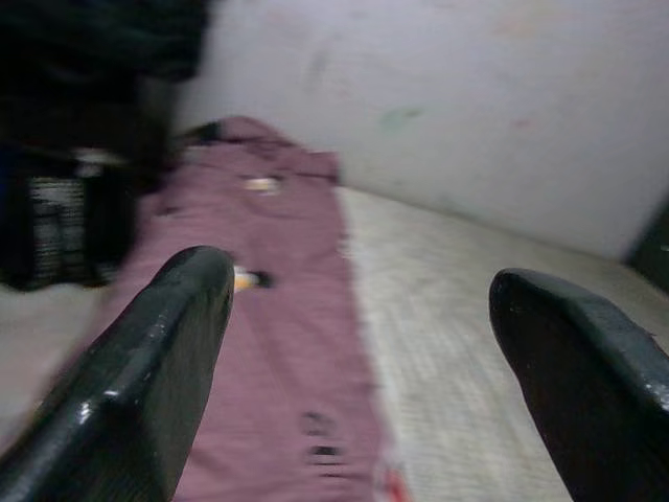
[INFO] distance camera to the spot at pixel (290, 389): 0.587 m
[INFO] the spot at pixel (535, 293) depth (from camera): 0.084 m
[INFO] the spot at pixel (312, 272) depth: 0.862 m
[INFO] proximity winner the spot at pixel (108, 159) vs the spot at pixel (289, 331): The spot at pixel (289, 331)
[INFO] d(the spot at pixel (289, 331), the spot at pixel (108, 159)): 0.719 m
